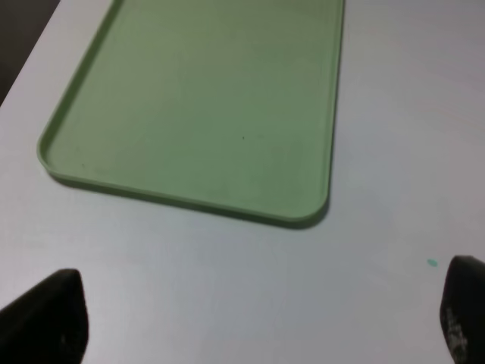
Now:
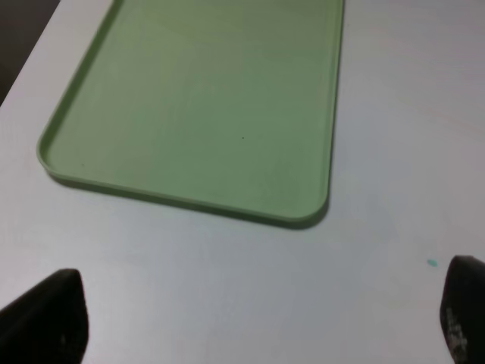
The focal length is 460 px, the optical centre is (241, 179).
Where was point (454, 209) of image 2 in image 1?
[455, 209]
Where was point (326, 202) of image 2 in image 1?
[326, 202]
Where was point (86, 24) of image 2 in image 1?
[87, 23]
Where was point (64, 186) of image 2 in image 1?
[64, 185]
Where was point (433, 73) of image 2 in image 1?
[434, 73]
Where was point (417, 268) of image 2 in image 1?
[417, 269]
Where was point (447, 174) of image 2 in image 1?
[448, 173]
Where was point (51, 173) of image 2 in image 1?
[51, 172]
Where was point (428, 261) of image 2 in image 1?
[428, 261]
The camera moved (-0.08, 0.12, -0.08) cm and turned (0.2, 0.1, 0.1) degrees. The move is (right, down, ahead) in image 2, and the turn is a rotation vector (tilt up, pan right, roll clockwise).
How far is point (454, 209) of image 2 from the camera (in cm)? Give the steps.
Match in image 1: (455, 209)
Lens distortion: small
Corrected for the turn = (455, 209) rotated by (-0.2, -0.1, -0.1) degrees = (454, 210)
Disparity in y = 210 - 209 = 1 px, too small to triangulate
Depth by eye ≈ 41.3 cm
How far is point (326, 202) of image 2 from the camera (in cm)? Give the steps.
Match in image 1: (326, 202)
Lens distortion: small
Corrected for the turn = (326, 202) rotated by (-0.2, -0.1, -0.1) degrees = (325, 203)
Disparity in x = 325 - 326 = -1 px, too small to triangulate
Depth by eye ≈ 40.8 cm
